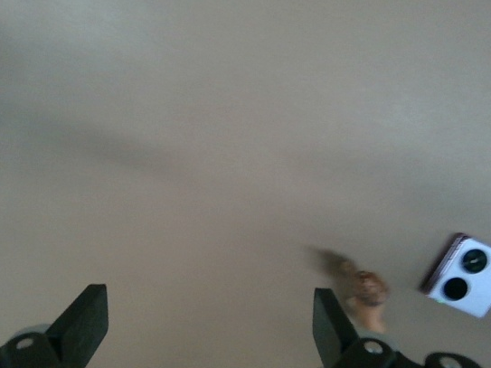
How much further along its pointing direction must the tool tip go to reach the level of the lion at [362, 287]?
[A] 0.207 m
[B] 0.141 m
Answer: [A]
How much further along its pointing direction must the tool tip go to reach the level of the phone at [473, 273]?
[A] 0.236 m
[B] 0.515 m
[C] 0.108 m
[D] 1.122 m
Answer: [A]
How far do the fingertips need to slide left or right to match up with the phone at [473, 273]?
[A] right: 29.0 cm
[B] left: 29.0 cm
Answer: [A]
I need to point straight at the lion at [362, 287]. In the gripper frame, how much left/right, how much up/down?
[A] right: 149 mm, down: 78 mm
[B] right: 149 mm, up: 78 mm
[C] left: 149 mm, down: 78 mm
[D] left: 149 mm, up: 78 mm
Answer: [A]
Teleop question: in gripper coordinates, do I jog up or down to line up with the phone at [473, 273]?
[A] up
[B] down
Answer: [B]
